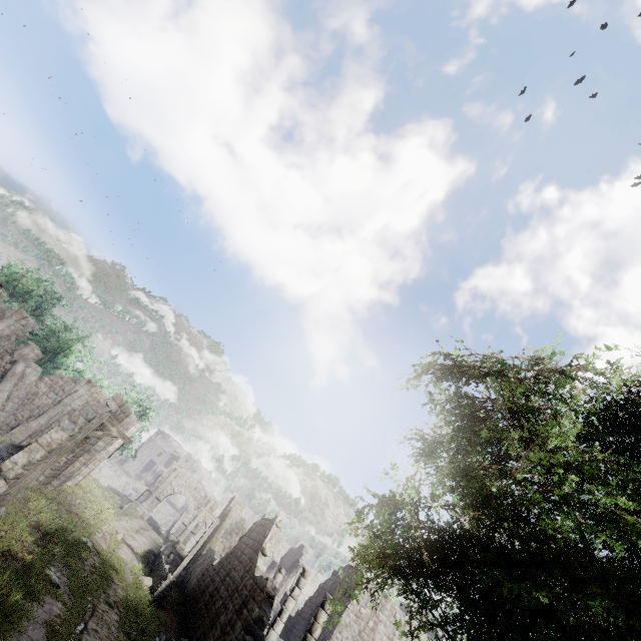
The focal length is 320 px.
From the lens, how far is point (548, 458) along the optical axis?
4012mm

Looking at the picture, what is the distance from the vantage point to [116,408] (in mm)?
18578

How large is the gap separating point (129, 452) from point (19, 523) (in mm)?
19084

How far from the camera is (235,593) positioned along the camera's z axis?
15898mm

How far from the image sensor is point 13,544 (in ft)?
36.6

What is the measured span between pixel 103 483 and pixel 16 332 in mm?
32636

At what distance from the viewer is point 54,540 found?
14094mm

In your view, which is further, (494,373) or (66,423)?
(66,423)

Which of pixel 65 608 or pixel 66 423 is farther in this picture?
pixel 66 423

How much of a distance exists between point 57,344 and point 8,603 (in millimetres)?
25708

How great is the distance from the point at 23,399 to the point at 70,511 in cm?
827

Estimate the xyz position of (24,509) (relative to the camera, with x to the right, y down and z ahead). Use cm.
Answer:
(-1358, 867, 1471)

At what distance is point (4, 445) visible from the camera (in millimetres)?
20391

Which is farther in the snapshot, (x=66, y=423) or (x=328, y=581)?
(x=328, y=581)

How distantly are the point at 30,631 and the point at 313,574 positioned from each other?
71166mm

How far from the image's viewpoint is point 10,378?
818 inches

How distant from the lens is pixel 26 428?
934 inches

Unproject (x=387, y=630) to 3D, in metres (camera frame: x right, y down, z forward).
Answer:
(4.98, 23.20, 23.98)

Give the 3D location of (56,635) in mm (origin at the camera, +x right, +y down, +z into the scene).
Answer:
(-7417, 8853, 9008)

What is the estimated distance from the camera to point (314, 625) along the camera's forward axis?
1437cm

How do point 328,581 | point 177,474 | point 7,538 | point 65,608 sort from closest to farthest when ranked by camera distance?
point 65,608 < point 7,538 < point 328,581 < point 177,474

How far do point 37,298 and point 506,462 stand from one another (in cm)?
4749

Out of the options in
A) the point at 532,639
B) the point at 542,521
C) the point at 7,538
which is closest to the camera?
the point at 542,521
